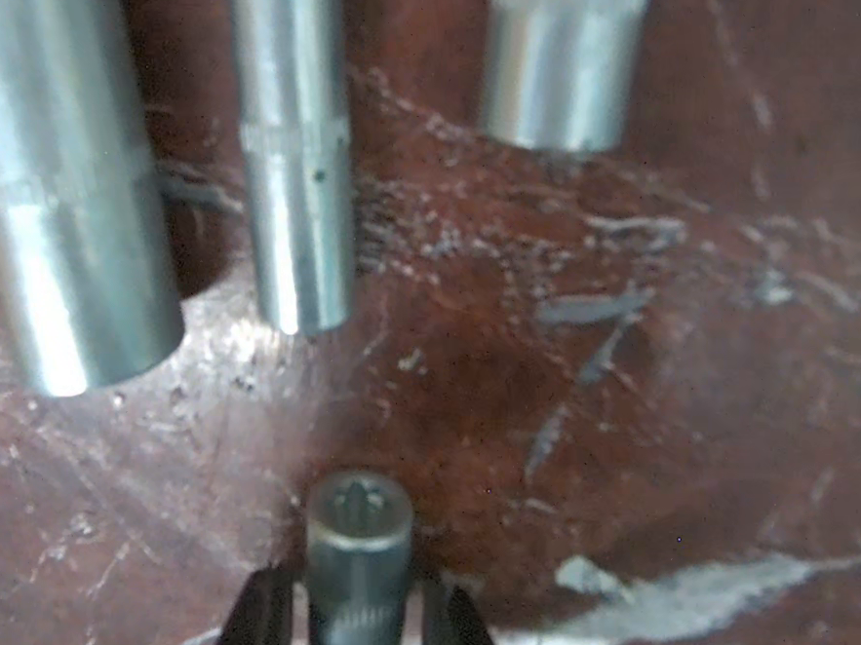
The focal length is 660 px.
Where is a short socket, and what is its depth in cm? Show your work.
Position in the image: (361, 518)
Edge pixels: (305, 580), (409, 581)
Apparent size = sqrt((409 - 305)**2 + (581 - 580)**2) = 104 px
Actual size ~ 1.4 cm
Depth = focal length * actual size / apparent size = 660 * 1.4 / 104 = 8.9 cm
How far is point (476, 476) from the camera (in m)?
0.09
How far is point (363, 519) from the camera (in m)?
0.09
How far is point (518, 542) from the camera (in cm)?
9.3
